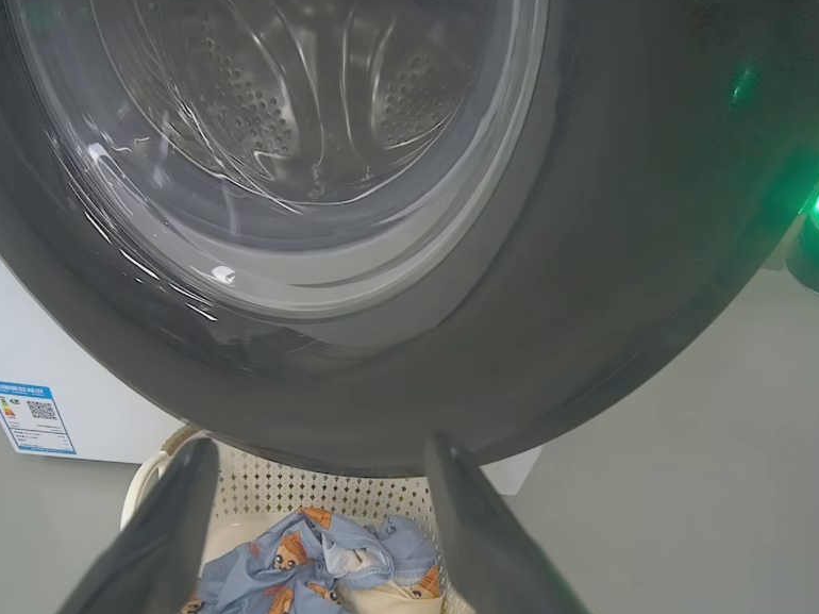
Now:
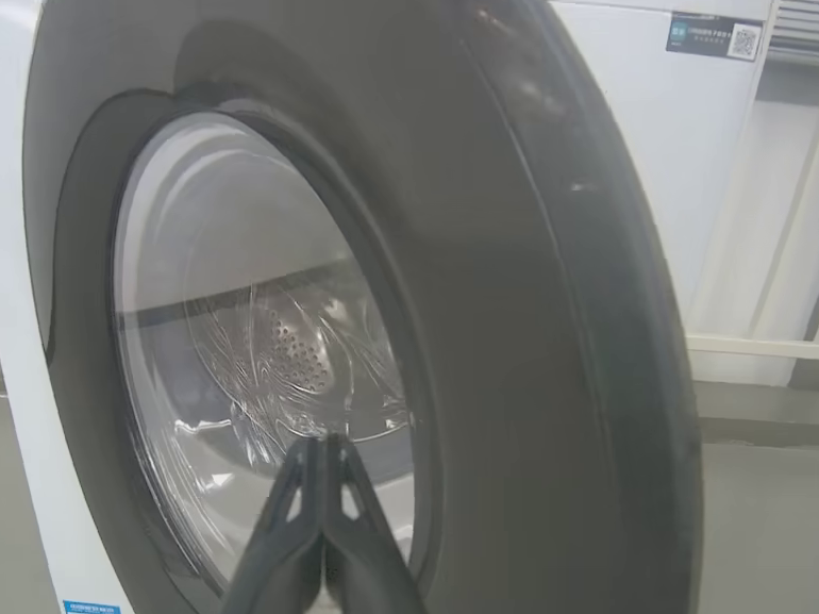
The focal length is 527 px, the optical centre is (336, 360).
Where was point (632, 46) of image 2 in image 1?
out of view
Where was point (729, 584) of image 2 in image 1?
[693, 392]
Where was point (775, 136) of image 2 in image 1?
out of view
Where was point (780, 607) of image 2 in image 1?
[739, 415]
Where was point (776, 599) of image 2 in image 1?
[737, 408]
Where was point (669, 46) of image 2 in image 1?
out of view
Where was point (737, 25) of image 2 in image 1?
out of view
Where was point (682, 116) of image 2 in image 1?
out of view
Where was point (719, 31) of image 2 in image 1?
out of view
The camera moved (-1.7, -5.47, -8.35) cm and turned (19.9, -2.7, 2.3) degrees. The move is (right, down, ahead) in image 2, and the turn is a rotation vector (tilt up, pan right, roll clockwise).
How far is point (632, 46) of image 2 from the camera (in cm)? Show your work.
In image 1: out of view, so can't triangulate
Depth ≈ 35.5 cm
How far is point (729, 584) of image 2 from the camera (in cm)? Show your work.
In image 1: (693, 392)
Lens distortion: too large to triangulate
Depth ≈ 79.4 cm
